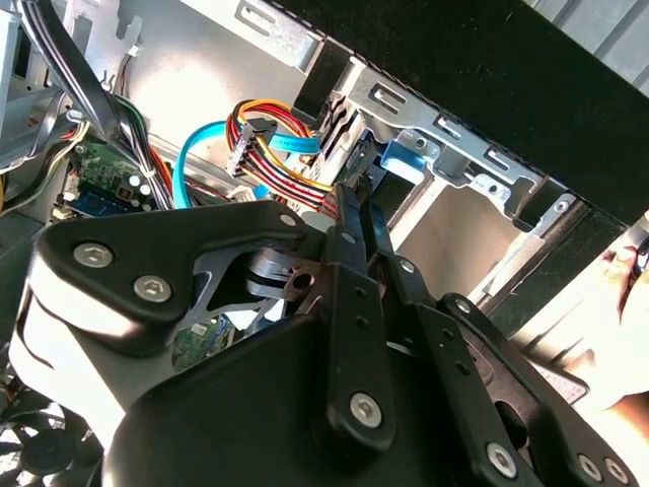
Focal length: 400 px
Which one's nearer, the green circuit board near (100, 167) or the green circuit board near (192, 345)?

The green circuit board near (100, 167).

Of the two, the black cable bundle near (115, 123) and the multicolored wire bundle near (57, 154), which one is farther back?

The multicolored wire bundle.

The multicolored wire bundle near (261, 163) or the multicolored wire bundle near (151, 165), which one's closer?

The multicolored wire bundle near (261, 163).

